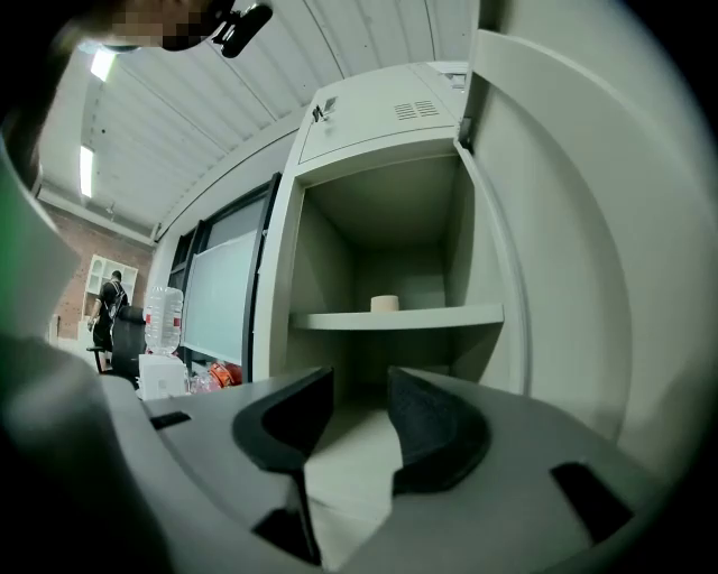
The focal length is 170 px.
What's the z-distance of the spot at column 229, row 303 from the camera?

I'd estimate 136.2 centimeters.

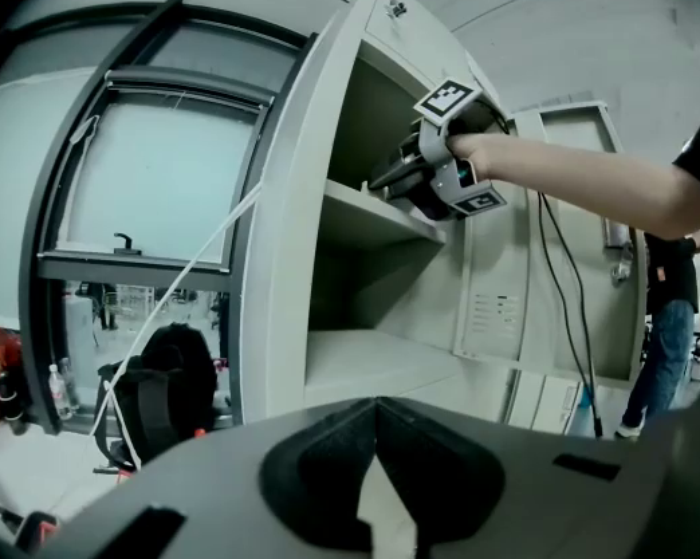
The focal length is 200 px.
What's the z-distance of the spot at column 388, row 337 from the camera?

I'd estimate 41.0 centimeters.

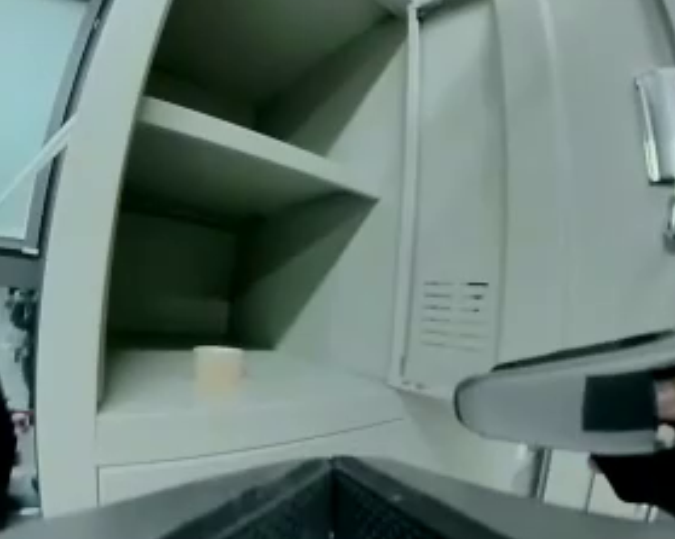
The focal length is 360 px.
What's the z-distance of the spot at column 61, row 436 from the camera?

I'd estimate 14.9 centimeters.

